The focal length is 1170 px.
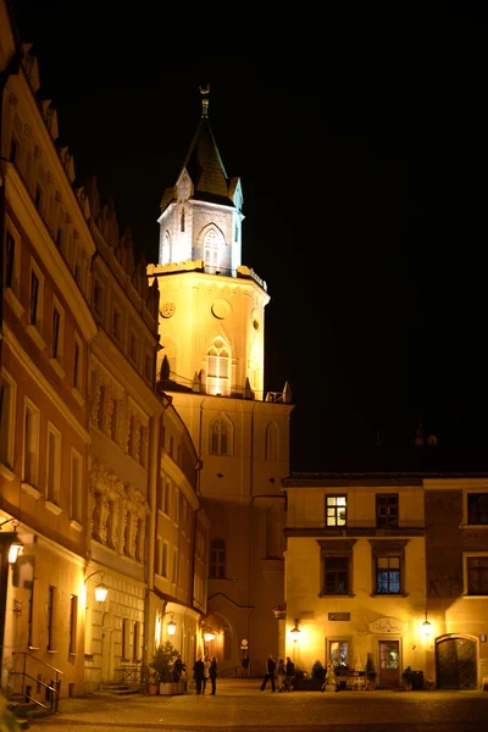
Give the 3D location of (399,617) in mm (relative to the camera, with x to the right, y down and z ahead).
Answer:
(7198, 11658, 54062)

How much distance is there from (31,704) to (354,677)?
3010 centimetres

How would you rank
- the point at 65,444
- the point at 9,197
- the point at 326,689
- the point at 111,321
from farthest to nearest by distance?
the point at 326,689 → the point at 111,321 → the point at 65,444 → the point at 9,197

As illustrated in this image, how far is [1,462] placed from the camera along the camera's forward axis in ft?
77.4

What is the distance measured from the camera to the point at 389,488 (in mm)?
55875

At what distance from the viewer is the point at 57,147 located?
30.2m

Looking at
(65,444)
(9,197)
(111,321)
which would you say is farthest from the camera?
(111,321)

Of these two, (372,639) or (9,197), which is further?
(372,639)

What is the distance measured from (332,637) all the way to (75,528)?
81.7 feet

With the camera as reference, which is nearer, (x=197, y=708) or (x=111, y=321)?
(x=197, y=708)

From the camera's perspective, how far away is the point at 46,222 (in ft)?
95.3

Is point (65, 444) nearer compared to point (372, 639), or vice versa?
point (65, 444)

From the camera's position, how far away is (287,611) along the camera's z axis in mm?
54812

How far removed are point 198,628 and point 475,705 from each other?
32.6 metres

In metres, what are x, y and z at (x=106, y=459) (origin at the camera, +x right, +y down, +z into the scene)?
(-4.42, 3.01, 37.62)

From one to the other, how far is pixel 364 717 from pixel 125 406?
17.5 meters

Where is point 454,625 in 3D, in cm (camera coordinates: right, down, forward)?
(959, 1181, 5322)

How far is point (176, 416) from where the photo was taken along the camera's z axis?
5462cm

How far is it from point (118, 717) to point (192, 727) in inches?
92.0

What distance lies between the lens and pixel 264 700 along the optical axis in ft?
123

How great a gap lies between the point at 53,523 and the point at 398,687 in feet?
90.0

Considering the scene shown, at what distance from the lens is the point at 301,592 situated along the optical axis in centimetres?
5500

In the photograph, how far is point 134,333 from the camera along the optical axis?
44.8 meters
